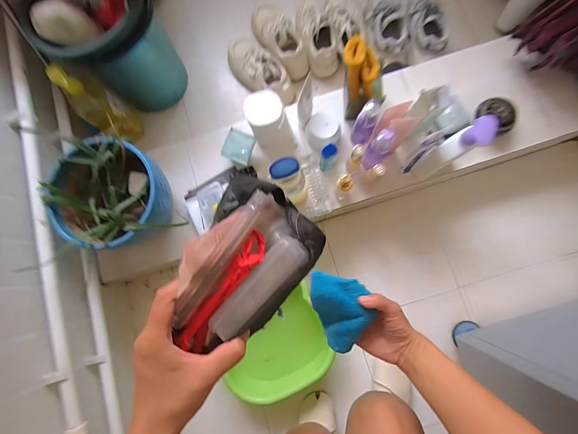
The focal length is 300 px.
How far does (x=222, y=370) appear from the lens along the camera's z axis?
25.4cm

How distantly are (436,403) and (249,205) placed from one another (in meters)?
0.326

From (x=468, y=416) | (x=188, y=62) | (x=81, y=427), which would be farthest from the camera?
(x=188, y=62)

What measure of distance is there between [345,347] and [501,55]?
0.768m

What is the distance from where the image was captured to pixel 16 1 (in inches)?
24.69

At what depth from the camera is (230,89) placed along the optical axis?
0.871 meters

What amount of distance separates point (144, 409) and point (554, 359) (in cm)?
63.0

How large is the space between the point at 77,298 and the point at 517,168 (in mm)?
1058

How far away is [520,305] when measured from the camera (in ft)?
2.468

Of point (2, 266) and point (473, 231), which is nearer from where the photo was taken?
point (2, 266)

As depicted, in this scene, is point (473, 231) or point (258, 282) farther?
point (473, 231)

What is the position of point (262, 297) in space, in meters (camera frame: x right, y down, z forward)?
(-0.024, 0.071, 0.263)

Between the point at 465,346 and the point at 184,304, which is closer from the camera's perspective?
the point at 184,304

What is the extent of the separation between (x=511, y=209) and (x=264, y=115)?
66.5 cm

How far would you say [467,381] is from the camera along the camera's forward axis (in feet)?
1.131

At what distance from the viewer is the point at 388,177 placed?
72.8 cm

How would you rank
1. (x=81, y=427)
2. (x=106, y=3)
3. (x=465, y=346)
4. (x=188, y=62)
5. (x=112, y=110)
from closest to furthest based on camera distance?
(x=81, y=427) < (x=106, y=3) < (x=465, y=346) < (x=112, y=110) < (x=188, y=62)

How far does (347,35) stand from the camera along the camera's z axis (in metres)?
0.777

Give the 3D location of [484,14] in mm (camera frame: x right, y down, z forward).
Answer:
(581, -601, 879)

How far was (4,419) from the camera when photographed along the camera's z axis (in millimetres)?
443

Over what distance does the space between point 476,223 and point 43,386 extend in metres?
0.971

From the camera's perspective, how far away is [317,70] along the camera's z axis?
0.834m

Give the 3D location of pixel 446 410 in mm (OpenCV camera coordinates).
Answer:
(181, 223, 342)
